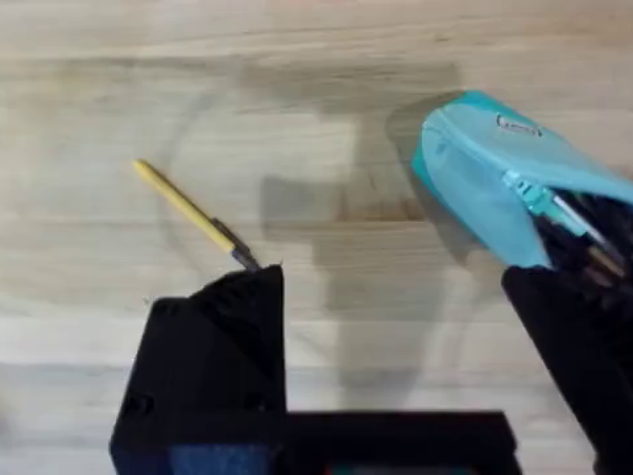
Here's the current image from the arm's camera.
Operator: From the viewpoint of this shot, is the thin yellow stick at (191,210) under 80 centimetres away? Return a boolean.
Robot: True
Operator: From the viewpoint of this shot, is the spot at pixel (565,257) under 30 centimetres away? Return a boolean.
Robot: False
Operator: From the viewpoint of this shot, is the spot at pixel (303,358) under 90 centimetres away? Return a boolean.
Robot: True
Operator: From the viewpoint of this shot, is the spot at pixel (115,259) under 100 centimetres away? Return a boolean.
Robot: True
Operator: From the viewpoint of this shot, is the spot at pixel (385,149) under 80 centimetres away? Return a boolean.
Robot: True
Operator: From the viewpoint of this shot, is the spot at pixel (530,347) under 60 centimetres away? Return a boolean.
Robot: True
